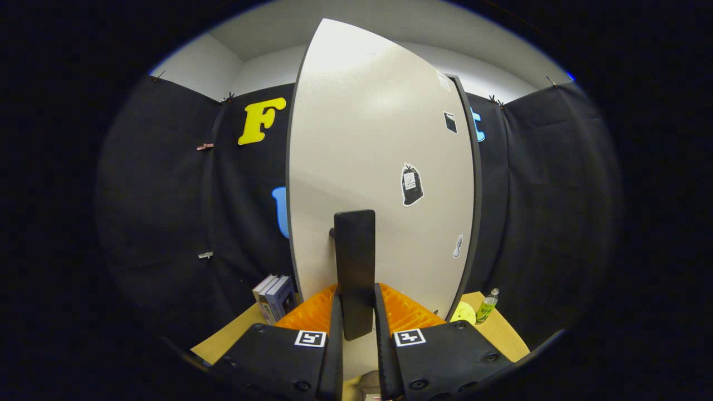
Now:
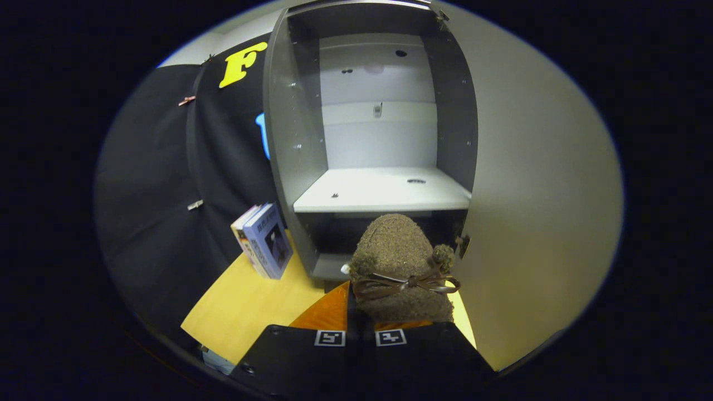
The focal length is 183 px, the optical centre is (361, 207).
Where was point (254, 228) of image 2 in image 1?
[275, 296]
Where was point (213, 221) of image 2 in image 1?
[221, 273]
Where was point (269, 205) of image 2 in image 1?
[286, 277]
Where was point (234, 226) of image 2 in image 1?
[255, 290]
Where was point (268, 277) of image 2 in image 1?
hidden
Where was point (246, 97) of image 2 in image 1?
[264, 164]
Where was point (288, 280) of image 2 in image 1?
hidden
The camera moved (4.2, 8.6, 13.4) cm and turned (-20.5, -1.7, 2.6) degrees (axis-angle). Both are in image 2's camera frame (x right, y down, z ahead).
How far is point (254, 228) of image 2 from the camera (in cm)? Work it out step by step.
In image 1: (275, 296)
Lens distortion: too large to triangulate
Estimated depth ≈ 43.4 cm
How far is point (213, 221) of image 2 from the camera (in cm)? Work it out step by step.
In image 1: (221, 273)
Lens distortion: too large to triangulate
Estimated depth ≈ 78.3 cm
